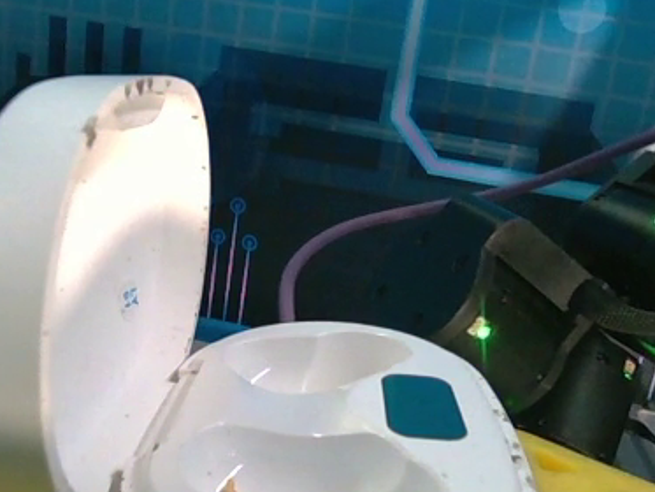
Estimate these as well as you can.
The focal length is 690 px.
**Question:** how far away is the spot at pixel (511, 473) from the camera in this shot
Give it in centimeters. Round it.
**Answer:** 6 cm

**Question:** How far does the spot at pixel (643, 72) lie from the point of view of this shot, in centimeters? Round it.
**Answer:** 64 cm

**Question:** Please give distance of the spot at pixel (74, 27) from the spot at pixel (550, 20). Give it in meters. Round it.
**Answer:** 0.49 m

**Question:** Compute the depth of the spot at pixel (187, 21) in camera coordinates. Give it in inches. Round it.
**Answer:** 28 in

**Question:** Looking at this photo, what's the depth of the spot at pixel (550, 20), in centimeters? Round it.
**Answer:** 64 cm

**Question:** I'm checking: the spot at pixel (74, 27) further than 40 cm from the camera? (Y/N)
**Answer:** Y

